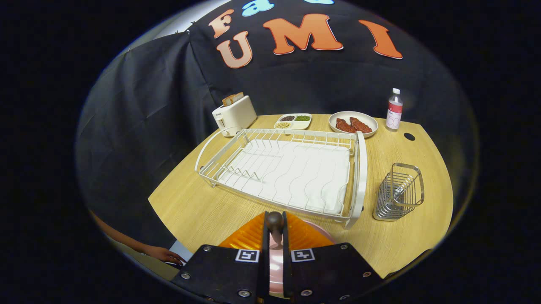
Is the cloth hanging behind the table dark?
Yes, it is.
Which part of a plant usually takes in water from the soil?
The roots usually take in water from the soil.
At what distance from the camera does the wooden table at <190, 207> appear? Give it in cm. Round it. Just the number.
34
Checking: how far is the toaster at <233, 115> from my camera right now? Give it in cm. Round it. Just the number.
55
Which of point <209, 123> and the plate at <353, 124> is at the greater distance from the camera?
point <209, 123>
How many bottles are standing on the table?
Just one.
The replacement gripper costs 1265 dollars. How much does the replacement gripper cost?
The replacement gripper costs 1265 dollars.
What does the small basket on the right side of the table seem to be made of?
It seems to be made of metal wire.
